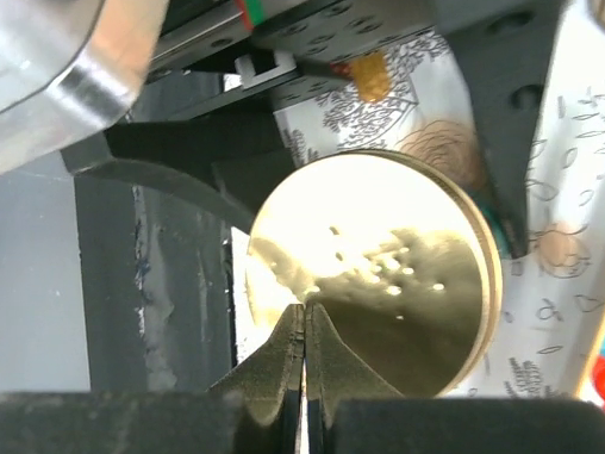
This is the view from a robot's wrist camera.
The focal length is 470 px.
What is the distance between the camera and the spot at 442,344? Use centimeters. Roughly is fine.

13 centimeters

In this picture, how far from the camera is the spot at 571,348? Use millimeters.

173 millimeters

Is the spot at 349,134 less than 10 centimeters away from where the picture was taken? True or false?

false

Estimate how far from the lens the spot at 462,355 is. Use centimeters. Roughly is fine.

13 centimeters

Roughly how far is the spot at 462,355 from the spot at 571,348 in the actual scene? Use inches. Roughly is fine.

3 inches

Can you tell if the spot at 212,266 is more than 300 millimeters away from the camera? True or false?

false

